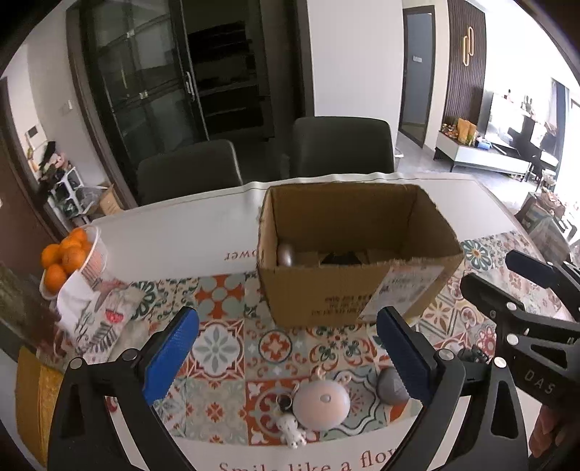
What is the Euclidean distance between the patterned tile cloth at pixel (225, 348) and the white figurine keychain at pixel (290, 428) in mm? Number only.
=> 154
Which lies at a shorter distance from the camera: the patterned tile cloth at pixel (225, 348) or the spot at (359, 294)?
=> spot at (359, 294)
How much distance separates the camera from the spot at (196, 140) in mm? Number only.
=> 1313
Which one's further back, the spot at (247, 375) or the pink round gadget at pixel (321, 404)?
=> spot at (247, 375)
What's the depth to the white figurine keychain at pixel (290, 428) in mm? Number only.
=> 201
